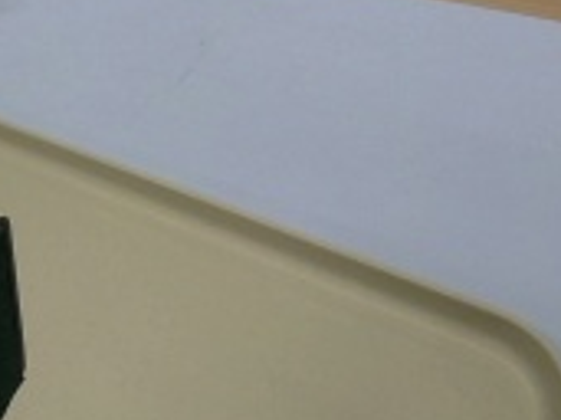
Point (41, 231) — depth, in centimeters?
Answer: 30.1
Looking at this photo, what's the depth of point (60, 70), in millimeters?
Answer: 398
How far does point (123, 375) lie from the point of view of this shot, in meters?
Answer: 0.245
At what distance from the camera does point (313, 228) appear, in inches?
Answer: 11.5
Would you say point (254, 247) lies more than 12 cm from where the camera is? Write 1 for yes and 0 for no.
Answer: 1
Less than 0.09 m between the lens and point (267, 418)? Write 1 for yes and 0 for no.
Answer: 0
